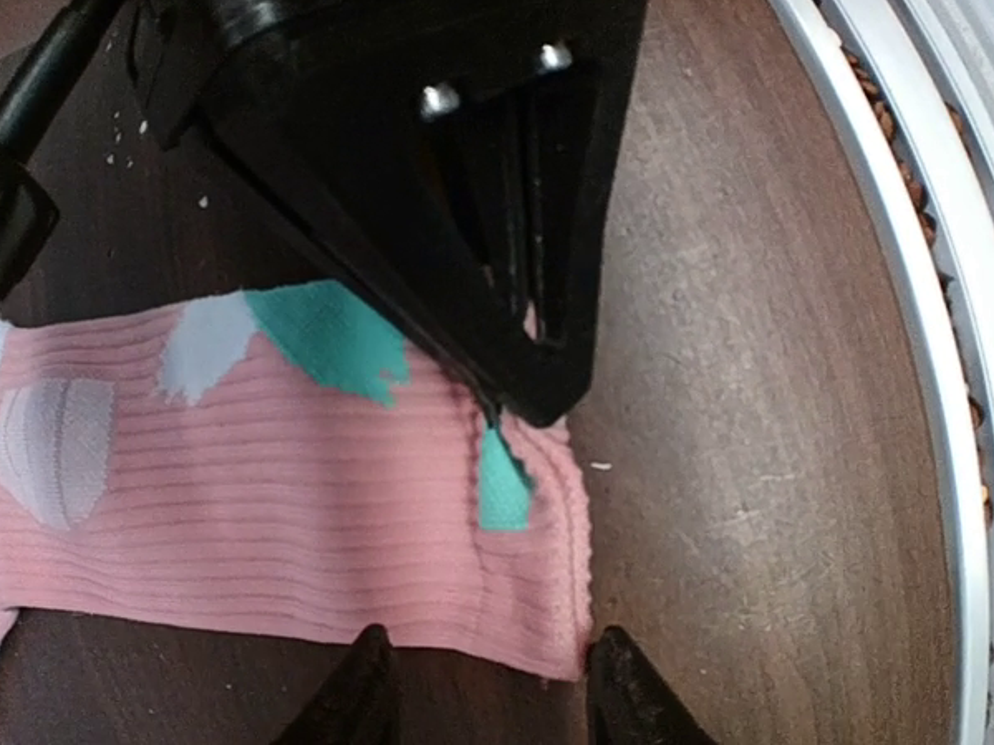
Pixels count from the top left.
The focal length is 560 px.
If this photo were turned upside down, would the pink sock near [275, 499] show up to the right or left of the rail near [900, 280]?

Right.

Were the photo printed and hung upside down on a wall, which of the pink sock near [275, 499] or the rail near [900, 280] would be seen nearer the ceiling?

The pink sock.

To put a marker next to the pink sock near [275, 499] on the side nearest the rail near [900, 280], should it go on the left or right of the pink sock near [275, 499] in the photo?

Right.

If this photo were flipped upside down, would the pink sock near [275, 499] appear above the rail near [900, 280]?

Yes.

